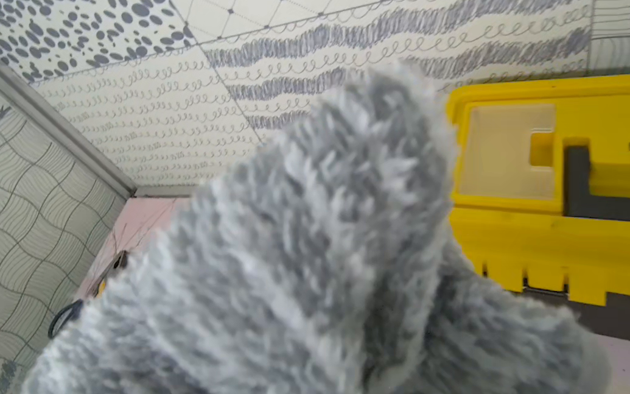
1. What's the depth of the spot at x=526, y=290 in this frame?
32.9 cm
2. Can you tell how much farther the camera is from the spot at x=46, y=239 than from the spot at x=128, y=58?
18.4 cm
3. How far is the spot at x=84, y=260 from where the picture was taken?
80.0 cm
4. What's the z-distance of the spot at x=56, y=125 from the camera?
72.1 cm
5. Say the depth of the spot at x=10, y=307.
67.7 cm
